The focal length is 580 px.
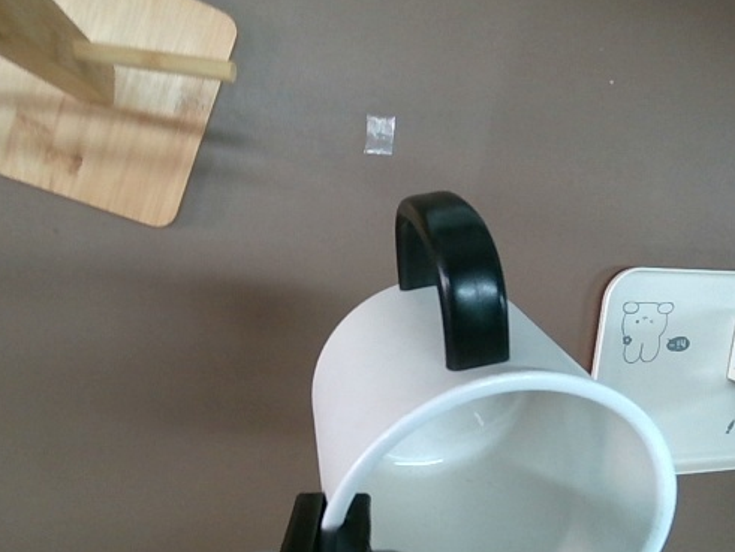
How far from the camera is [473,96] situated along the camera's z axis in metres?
0.483

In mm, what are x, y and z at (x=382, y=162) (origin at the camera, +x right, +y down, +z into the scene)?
(12, -91, 471)

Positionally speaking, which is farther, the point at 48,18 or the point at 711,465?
the point at 711,465

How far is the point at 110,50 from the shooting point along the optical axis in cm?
28.2

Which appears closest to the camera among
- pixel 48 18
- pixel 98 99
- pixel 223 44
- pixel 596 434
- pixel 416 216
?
pixel 416 216

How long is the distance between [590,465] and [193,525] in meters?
0.401

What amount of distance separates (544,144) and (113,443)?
434mm

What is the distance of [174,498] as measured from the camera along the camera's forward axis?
468mm

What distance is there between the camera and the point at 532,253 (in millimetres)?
520

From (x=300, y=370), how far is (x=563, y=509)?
32.4 cm

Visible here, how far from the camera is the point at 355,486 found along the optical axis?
0.133 meters

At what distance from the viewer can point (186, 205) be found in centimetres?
43.8

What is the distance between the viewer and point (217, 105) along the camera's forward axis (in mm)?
433

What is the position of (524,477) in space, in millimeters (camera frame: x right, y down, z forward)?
(55, 71, 199)

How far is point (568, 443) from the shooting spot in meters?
0.186

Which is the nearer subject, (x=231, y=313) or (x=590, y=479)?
(x=590, y=479)

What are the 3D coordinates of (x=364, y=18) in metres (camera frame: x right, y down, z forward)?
(-0.002, -0.195, 0.451)

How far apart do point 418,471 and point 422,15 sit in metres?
0.370

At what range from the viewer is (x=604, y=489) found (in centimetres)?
16.5

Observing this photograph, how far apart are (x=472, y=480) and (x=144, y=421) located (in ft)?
1.065

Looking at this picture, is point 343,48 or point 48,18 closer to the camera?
point 48,18

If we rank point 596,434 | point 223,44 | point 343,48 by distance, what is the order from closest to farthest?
point 596,434, point 223,44, point 343,48

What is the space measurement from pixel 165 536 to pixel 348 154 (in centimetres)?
34.8
